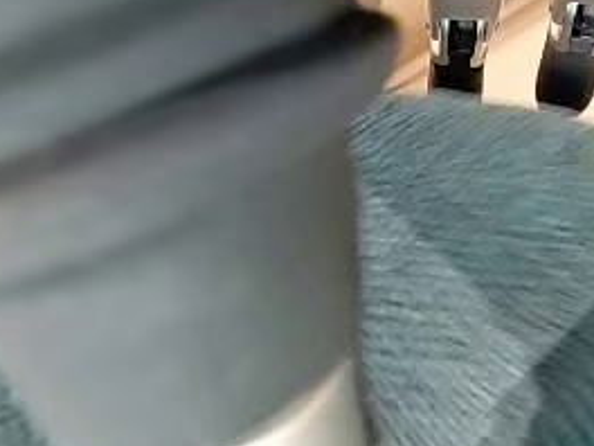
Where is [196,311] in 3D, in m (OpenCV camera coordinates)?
(-0.009, 0.008, 0.066)

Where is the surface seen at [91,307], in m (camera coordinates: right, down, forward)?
(-0.018, 0.007, 0.064)

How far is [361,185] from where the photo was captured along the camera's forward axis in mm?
117

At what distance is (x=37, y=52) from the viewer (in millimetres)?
52

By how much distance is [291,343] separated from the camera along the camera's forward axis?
72mm

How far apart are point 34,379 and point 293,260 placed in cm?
2.6

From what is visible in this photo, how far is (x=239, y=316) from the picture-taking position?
0.224 feet

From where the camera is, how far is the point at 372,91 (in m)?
0.061

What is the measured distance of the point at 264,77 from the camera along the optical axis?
58 millimetres

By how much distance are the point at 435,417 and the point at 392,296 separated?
0.021 m

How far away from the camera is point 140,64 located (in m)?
0.054

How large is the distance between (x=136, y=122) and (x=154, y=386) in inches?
1.05

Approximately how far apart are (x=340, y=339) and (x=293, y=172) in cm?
2.2

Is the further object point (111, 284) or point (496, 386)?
point (496, 386)

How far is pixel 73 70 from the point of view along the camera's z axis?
53 mm

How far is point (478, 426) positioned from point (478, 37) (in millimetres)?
107

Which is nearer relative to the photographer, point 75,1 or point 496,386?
point 75,1

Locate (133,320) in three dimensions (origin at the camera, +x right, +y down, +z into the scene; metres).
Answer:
(-0.014, 0.009, 0.066)

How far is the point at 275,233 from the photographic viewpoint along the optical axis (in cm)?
6.6
